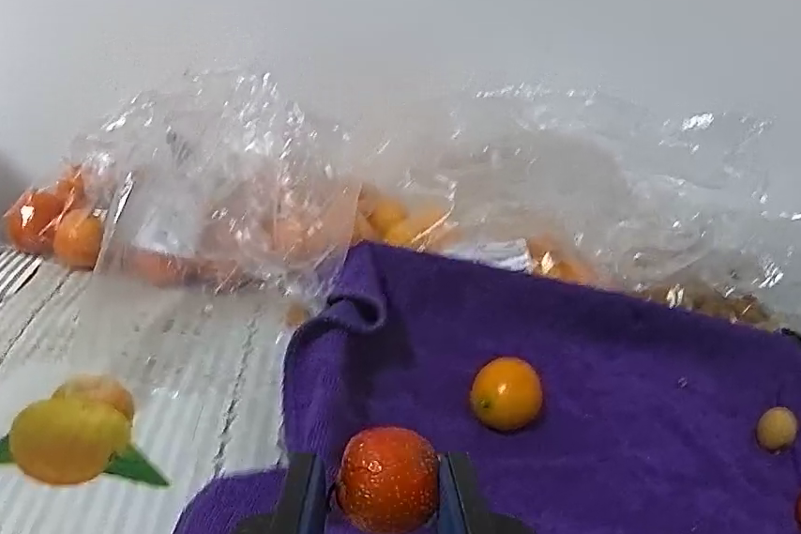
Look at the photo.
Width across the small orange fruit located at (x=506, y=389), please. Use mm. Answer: 34 mm
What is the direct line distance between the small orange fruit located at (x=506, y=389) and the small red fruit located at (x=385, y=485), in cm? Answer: 15.6 cm
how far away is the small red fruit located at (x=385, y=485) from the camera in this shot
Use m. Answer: 0.113 m
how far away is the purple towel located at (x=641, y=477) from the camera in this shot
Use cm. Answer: 25.7 cm
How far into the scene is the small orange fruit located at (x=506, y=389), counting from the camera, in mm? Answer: 259 mm
